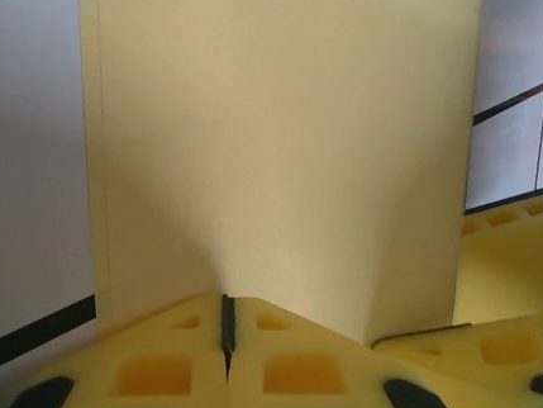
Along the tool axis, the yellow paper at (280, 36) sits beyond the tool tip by 2.4 centimetres.
